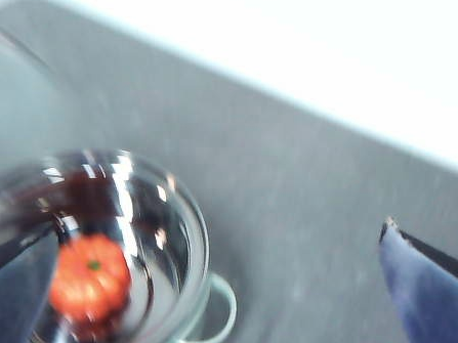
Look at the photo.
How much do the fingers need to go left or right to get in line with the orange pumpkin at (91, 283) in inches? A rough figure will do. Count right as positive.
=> -5
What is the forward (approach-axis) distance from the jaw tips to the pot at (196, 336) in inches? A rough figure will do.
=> 8
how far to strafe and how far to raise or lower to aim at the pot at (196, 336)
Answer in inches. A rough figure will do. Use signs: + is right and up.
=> -1, -9
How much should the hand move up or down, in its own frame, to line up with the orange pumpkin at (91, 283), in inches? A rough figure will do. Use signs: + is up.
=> -8
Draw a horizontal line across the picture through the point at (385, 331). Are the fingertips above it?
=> yes
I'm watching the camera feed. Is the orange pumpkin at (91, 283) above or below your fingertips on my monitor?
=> below
